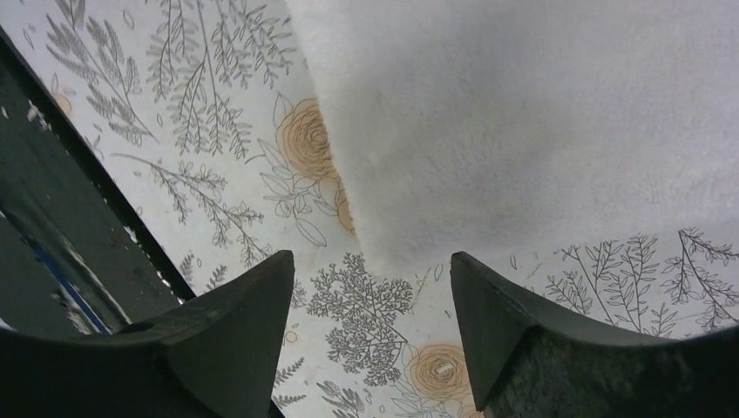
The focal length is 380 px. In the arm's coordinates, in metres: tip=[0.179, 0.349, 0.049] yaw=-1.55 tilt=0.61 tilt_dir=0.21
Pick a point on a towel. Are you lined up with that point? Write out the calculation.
Towel: pixel (532, 117)
Spot straight below the gripper: (383, 223)
Gap right in the image ≈ 0.065 m
Gap up in the image ≈ 0.053 m
Image right, in the arm's axes = (cos(yaw), sin(yaw)) = (cos(-1.55), sin(-1.55)) = (0.021, -1.000)
Image up, in the arm's axes = (-sin(yaw), cos(yaw)) = (1.000, 0.021)
Move = gap right · image right + gap up · image up = 0.065 · (0.021, -1.000) + 0.053 · (1.000, 0.021) = (0.054, -0.064) m
Target = tip + move = (0.179, 0.349) + (0.054, -0.064) = (0.233, 0.285) m
Length of the move = √(0.054² + (-0.064)²) = 0.084 m
Lined up (within 0.02 m)? 0.084 ≥ 0.02, so no
